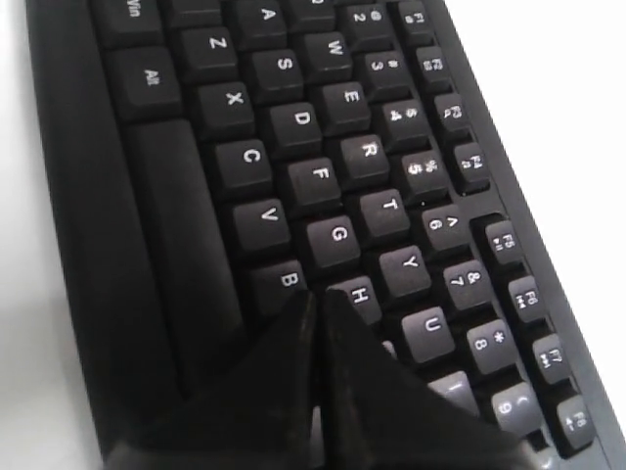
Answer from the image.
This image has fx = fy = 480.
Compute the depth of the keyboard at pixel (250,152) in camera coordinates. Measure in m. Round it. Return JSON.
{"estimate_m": 0.14}
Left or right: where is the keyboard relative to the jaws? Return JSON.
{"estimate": "left"}
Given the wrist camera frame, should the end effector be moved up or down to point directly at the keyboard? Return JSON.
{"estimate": "up"}
